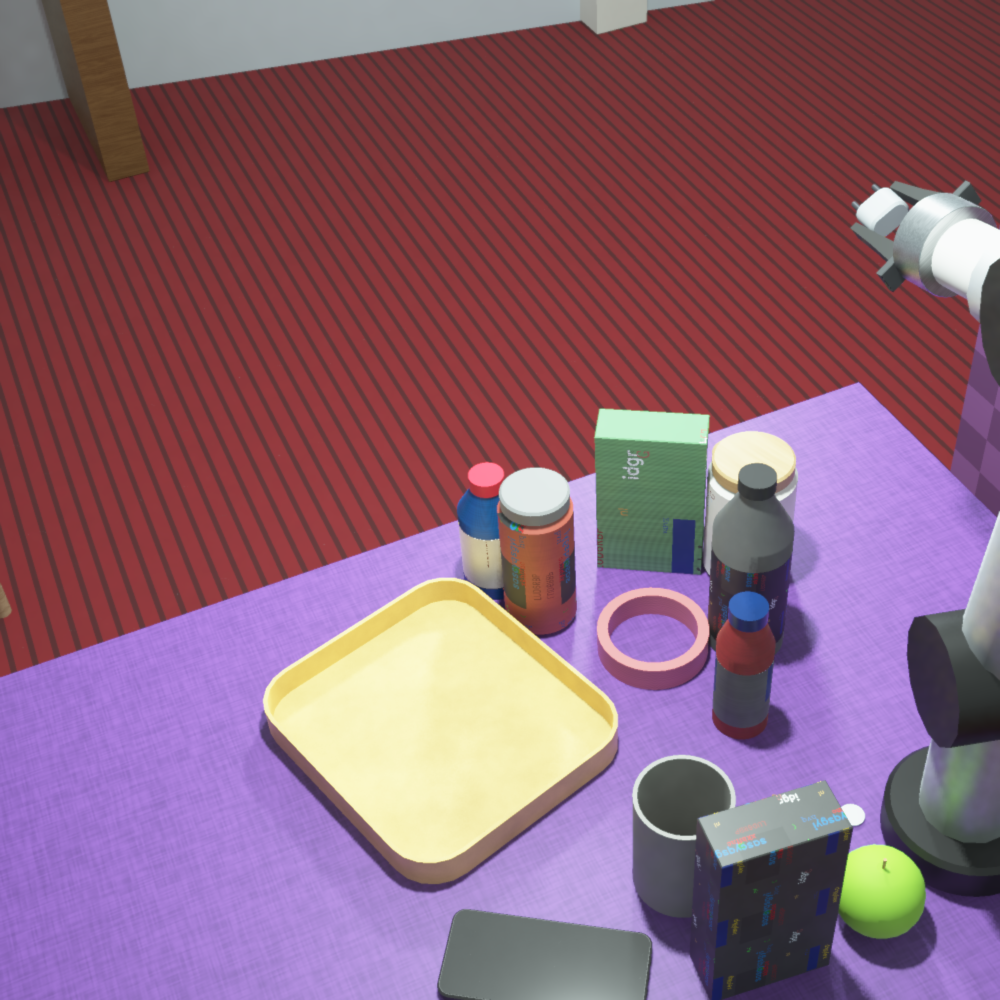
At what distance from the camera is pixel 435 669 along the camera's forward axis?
1.258 meters

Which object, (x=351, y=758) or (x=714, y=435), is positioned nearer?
(x=351, y=758)

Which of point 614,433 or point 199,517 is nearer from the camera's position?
point 614,433

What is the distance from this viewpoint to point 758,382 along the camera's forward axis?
9.126ft

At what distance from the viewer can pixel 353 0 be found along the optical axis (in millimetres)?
3761

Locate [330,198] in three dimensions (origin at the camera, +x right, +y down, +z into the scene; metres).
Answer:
(-0.383, -0.681, 3.348)

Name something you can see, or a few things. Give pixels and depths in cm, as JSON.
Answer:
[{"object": "tray", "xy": [441, 727], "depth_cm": 121.2}]

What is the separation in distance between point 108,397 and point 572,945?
204.6cm

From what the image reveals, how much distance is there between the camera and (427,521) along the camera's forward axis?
8.394 feet

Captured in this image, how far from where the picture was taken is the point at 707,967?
1010 mm

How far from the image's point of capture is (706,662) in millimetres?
1250

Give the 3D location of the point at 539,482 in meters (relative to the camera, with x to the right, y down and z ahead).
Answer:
(0.032, -0.014, 1.209)

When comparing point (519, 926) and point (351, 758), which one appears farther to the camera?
point (351, 758)

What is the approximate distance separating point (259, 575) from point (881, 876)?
1613 mm

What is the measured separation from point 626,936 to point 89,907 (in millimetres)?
402

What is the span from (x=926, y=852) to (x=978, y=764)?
9.4 centimetres

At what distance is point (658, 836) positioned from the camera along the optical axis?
3.334 ft

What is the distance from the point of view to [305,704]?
1238 millimetres
